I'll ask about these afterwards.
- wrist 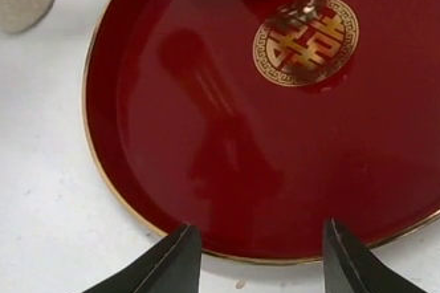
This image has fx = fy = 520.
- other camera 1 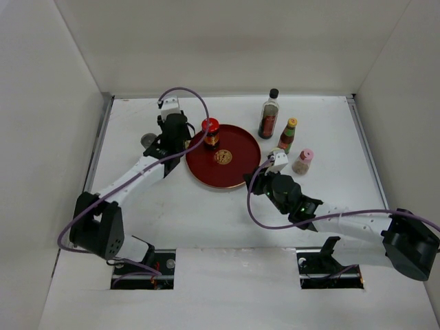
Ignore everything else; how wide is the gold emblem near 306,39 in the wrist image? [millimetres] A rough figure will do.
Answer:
~70 mm
